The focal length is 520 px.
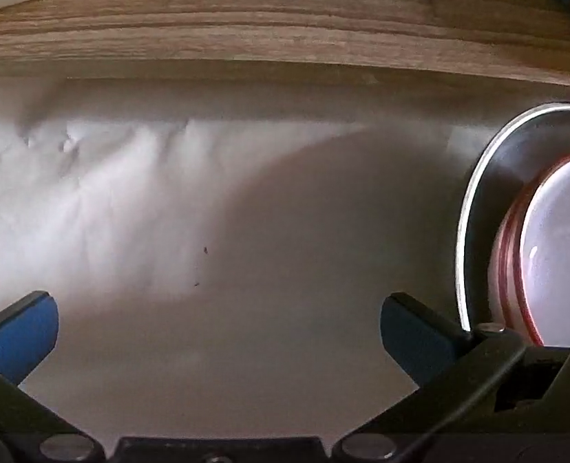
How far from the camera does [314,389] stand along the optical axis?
178 mm

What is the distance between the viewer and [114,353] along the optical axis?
17.1 centimetres

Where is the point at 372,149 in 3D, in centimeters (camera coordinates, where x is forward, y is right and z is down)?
(20.0, 3.5, -3.2)

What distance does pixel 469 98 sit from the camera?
0.20 metres

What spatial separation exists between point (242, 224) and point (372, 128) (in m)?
0.07

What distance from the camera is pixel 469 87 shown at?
0.509ft

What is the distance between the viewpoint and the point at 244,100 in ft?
0.64

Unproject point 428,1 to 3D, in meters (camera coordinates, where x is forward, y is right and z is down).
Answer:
(0.148, 0.047, -0.071)

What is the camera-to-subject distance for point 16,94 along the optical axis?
18.0 centimetres

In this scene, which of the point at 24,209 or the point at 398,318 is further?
the point at 24,209

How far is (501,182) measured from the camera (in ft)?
0.54

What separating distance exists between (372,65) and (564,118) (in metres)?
0.08

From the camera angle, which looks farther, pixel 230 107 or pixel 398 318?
pixel 230 107

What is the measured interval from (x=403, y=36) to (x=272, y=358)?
0.379ft

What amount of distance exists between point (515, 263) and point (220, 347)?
10.2 cm

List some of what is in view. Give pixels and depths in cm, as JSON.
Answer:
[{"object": "steel plate", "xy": [489, 170], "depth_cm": 16.1}]

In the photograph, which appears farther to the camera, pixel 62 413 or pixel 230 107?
pixel 230 107

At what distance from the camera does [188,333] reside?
177mm
